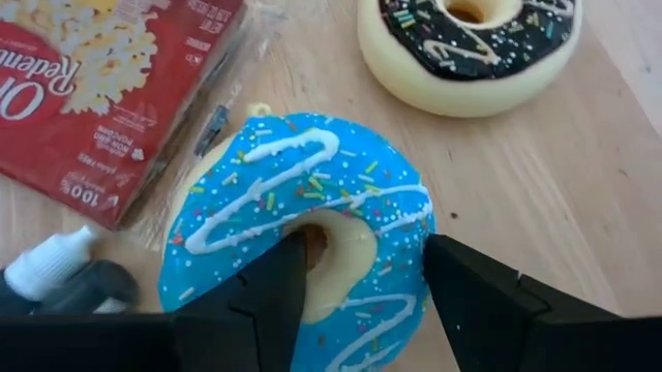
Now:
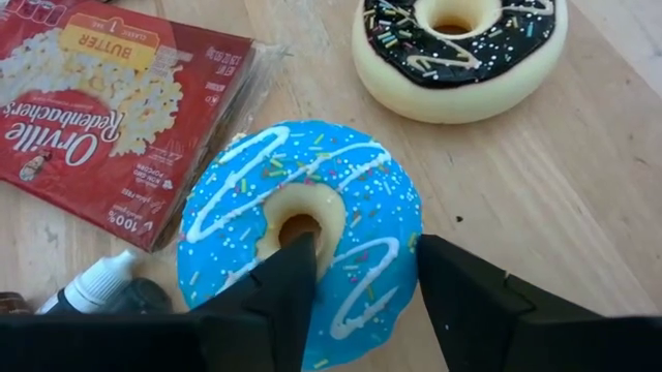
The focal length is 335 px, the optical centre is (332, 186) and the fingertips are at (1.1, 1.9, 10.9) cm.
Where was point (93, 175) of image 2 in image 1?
[39, 133]
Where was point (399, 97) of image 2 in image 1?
[409, 84]
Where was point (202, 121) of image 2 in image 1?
[181, 83]
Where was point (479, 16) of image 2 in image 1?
[495, 5]
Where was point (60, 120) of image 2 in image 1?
out of view
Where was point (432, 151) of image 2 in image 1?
[431, 142]
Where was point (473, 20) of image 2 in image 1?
[487, 8]
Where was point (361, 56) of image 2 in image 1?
[370, 32]
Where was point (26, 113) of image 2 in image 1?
out of view
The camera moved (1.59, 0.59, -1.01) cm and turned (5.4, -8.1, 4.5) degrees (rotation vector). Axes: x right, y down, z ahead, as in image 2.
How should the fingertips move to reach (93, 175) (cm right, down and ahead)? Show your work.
In image 1: (39, 133)
Lens distortion: small
Corrected for the turn = (39, 133) rotated by (-5.4, 8.1, -4.5) degrees = (114, 188)
Shift in x = 114 − 93 = 21 px
Pixels from centre = 114 − 332 = -218 px
Depth = (focal length × move right − pixels from centre × move ahead) / shift = (335 × 1.59 − (-218) × (-1.01)) / 21 = (532.65 − 220.18) / 21 = 312.47 / 21 = 14.9 cm
Right of the camera = (x − centre x) × depth / focal length = (93 − 332) × 14.9 / 335 = -10.6 cm
Down from the camera = (y − centre y) × depth / focal length = (175 − 186) × 14.9 / 335 = -0.5 cm
From the fingertips = (right, down, depth) − fingertips = (-10.6, -0.5, 14.9) − (1.1, 1.9, 10.9) = (-11.7, -2.4, 4.0) cm
Between the fingers? no
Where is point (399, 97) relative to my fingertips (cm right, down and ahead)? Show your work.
In image 1: (409, 84)
Lens distortion: small
Corrected for the turn = (409, 84) rotated by (-5.4, 8.1, -4.5) degrees = (451, 107)
Shift in x = 451 − 399 = 52 px
Pixels from centre = 451 − 332 = 119 px
Depth = (focal length × move right − pixels from centre × move ahead) / shift = (335 × 1.59 − 119 × (-1.01)) / 52 = (532.65 − (-120.19)) / 52 = 652.84 / 52 = 12.6 cm
Right of the camera = (x − centre x) × depth / focal length = (399 − 332) × 12.6 / 335 = 2.5 cm
Down from the camera = (y − centre y) × depth / focal length = (97 − 186) × 12.6 / 335 = -3.3 cm
From the fingertips = (right, down, depth) − fingertips = (2.5, -3.3, 12.6) − (1.1, 1.9, 10.9) = (1.4, -5.2, 1.7) cm
Between the fingers? no
